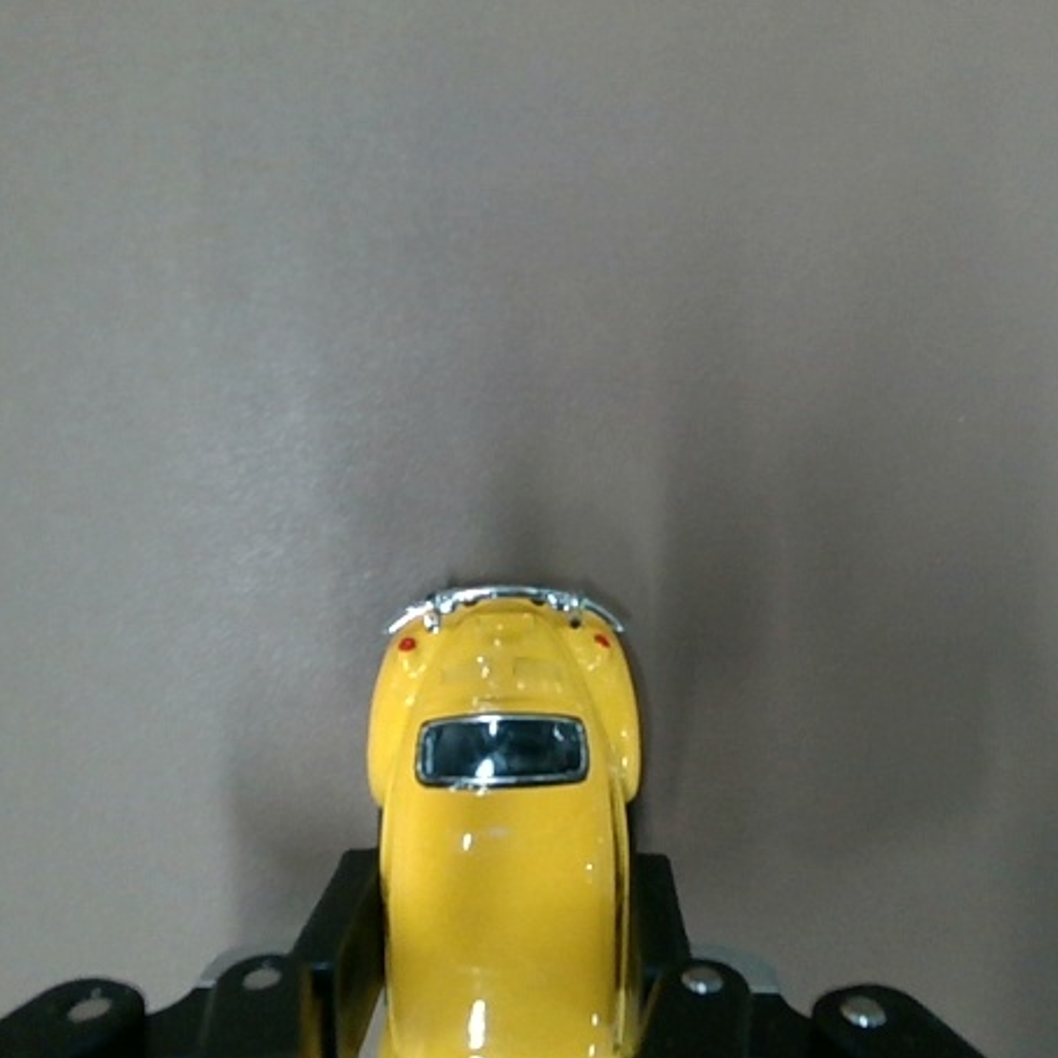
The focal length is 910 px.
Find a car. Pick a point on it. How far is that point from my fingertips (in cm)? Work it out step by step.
Where the fingertips would meet: at (505, 903), depth ≈ 16.4 cm
Car: at (504, 774), depth ≈ 13.3 cm
Ahead = object depth - fingertip depth = 13.3 - 16.4 = -3.1 cm
Right of the fingertips ≈ 0.2 cm
Down from the fingertips ≈ -3.1 cm
Total distance = sqrt(ahead^2 + right^2 + down^2) = sqrt((-3.1)^2 + 0.2^2 + (-3.1)^2) = 4.4 cm
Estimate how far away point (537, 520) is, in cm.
17.0
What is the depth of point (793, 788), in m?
0.17
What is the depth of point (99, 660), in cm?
16.7
